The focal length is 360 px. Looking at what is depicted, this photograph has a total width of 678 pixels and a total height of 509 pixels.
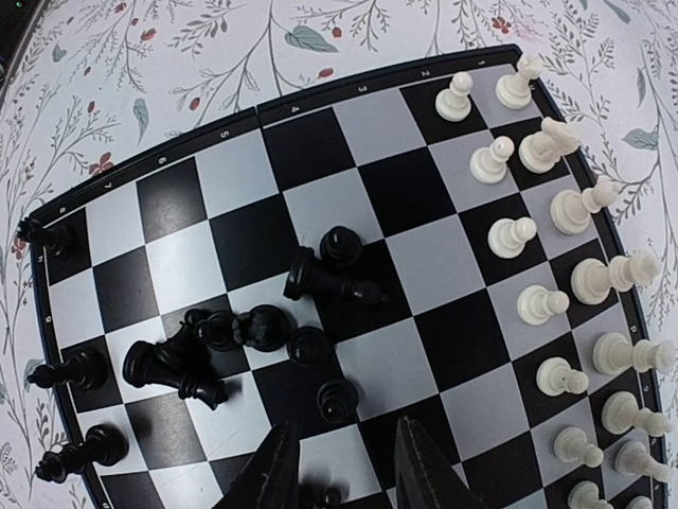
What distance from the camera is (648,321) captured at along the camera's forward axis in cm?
14.3

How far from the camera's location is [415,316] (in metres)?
0.13

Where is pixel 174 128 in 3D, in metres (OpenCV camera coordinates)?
(-0.087, -0.065, 0.169)

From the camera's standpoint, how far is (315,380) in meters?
0.13

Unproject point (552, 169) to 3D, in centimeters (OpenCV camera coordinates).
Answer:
(9.6, -3.8, 14.2)

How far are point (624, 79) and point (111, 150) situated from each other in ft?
1.06

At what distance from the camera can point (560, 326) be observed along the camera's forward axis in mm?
129

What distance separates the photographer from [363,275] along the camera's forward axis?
0.14 m

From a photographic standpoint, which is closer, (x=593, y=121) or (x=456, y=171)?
(x=456, y=171)

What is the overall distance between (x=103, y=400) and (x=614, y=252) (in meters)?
0.24

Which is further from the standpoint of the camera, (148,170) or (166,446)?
(148,170)

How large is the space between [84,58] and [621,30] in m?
0.40

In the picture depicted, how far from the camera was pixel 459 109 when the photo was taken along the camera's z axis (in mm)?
141

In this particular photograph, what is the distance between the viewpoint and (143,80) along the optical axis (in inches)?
6.96

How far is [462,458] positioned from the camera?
0.12 meters

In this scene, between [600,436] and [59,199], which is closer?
[600,436]

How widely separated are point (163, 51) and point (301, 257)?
16.9 cm
